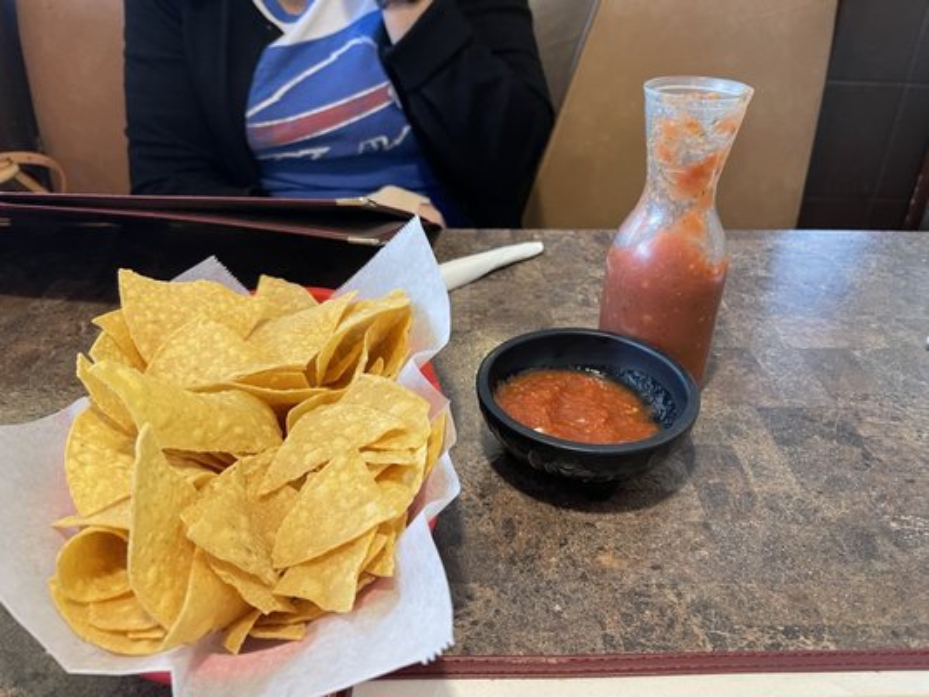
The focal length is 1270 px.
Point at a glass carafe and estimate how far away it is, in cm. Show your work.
Position in the image: (677, 223)
Edges: (659, 349), (698, 77)
Apparent size = sqrt((698 - 659)**2 + (349 - 77)**2) = 275 px
Actual size ~ 15.0 cm
Distance = focal length * actual size / apparent size = 1270 * 15.0 / 275 = 69.3 cm
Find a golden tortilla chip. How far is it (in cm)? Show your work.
Position in the image: (159, 532)
Edges: (147, 426), (164, 626)
Apparent size = sqrt((164 - 147)**2 + (626 - 426)**2) = 201 px
Actual size ~ 8.6 cm
Distance = focal length * actual size / apparent size = 1270 * 8.6 / 201 = 54.3 cm
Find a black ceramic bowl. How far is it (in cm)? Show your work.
Position in the image: (607, 363)
Edges: (478, 387), (698, 412)
Apparent size = sqrt((698 - 478)**2 + (412 - 387)**2) = 221 px
Actual size ~ 11.7 cm
Distance = focal length * actual size / apparent size = 1270 * 11.7 / 221 = 67.2 cm
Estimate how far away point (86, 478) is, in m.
0.578
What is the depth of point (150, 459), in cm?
54.2
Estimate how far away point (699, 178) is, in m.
0.676
